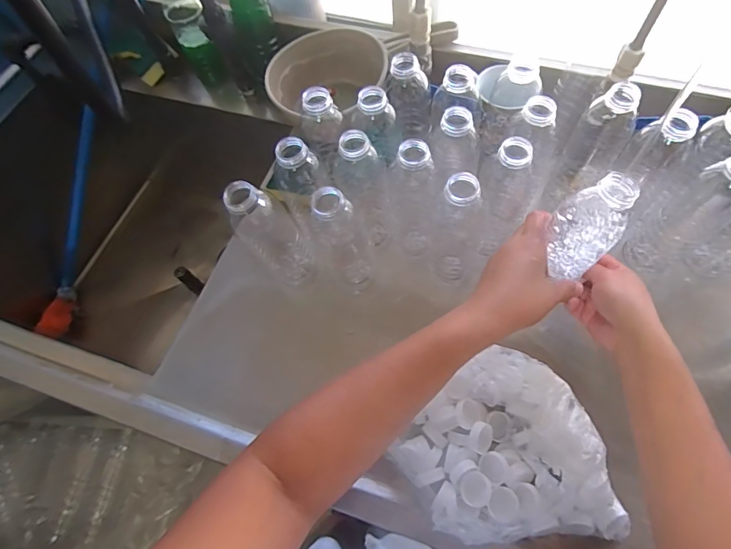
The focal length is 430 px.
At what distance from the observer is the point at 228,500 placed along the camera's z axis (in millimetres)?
310

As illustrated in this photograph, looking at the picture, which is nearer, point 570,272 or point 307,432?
point 307,432

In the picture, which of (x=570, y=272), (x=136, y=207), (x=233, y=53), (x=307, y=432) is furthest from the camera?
(x=136, y=207)

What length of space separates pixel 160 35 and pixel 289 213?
0.458 meters

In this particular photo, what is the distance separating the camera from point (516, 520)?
0.428 m

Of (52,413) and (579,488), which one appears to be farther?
(52,413)

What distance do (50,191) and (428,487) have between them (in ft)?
2.746

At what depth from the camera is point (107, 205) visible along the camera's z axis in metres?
0.935

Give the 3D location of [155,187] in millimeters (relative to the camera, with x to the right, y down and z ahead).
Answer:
(-500, -215, 1049)

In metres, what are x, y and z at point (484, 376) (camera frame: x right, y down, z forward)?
(0.136, 0.112, 0.490)

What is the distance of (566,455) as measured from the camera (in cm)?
43.7

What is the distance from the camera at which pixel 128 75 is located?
746 millimetres

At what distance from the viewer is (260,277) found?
0.591 metres

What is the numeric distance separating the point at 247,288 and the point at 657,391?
0.468 m

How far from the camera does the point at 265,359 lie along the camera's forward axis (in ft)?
1.868

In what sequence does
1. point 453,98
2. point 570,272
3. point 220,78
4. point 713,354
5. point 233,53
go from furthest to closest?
1. point 220,78
2. point 233,53
3. point 713,354
4. point 453,98
5. point 570,272

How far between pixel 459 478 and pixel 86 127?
0.815m

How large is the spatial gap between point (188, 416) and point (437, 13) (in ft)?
2.233

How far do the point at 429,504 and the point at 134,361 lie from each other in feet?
2.438

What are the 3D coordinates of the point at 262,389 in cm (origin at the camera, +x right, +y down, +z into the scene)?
(-12.6, 13.9, 55.9)

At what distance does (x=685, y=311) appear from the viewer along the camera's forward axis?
546 millimetres

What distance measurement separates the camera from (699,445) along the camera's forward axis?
31.5 cm
